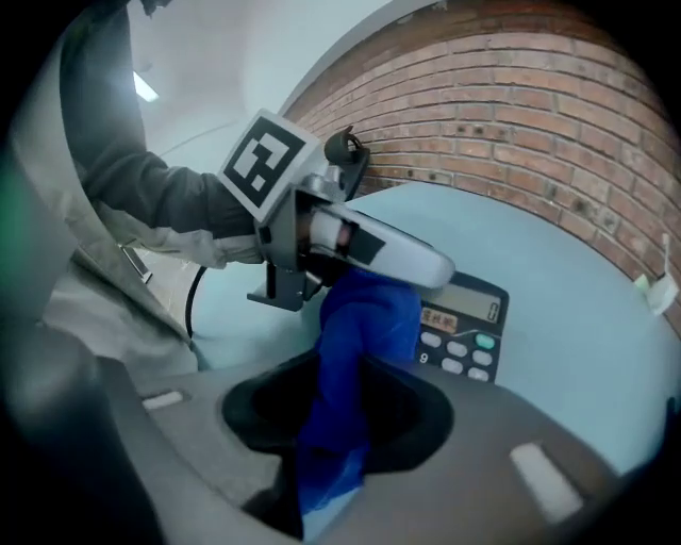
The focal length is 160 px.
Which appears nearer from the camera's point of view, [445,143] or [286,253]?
[286,253]

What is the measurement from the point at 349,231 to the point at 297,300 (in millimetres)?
82

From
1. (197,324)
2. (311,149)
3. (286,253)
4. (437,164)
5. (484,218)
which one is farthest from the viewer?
(437,164)

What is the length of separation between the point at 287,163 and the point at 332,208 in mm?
41

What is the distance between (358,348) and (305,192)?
0.103 meters

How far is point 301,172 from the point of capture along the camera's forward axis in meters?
0.091

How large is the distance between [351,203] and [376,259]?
429 mm

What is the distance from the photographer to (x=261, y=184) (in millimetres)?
94

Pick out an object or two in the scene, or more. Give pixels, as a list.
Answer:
- cloth [362,342]

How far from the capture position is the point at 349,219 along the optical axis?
10.6 centimetres

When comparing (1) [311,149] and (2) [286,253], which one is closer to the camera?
(1) [311,149]

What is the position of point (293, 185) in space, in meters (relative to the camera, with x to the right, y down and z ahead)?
(-0.030, -0.053, 0.090)

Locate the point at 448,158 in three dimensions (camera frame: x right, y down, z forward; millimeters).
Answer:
(376, -402, 435)

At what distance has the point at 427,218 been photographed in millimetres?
346

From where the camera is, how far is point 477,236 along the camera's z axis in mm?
264

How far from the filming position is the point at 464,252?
241 millimetres

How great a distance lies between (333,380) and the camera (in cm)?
8.6

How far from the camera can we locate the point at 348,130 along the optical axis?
23.29 inches
